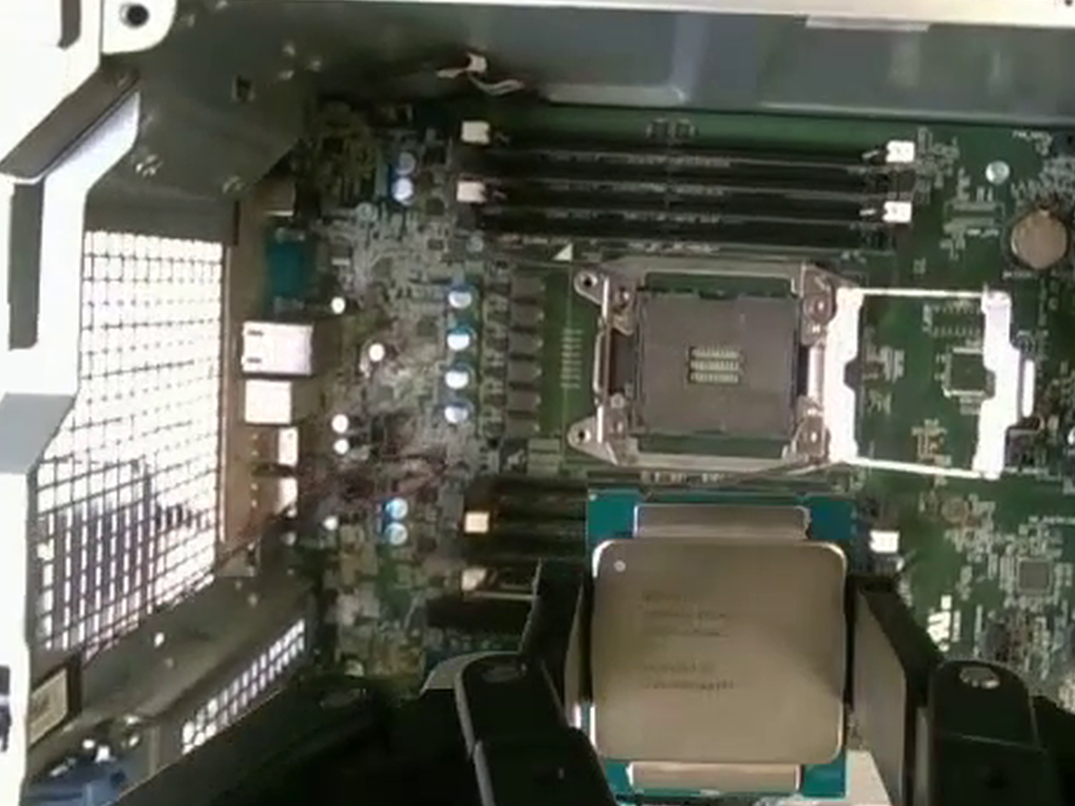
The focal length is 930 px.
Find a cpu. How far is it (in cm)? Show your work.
Pixel: (720, 647)
Edge pixels: (708, 792), (723, 492)
Size in the image = √((723 − 708)² + (792 − 492)²) = 300 px
Actual size ≈ 5.0 cm
Distance = focal length × actual size ÷ size in the image = 930 × 5.0 ÷ 300 = 15.5 cm
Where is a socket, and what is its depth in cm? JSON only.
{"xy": [703, 366], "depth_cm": 33.5}
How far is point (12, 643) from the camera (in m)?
0.191
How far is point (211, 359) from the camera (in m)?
0.295
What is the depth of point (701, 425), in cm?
33.6
